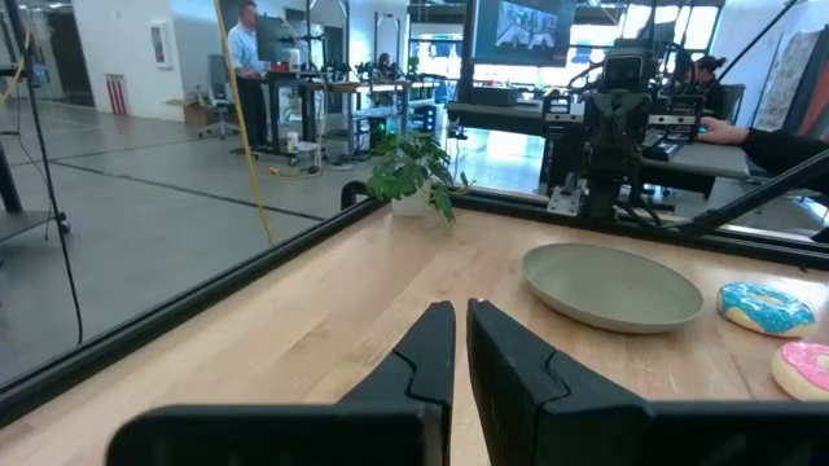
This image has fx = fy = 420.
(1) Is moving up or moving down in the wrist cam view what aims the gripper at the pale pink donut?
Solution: Shift down, then it points at the pale pink donut.
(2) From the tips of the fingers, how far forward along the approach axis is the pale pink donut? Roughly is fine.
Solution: About 0.20 m along the axis.
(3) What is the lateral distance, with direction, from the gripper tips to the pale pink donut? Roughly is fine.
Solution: That's 0.31 m right.
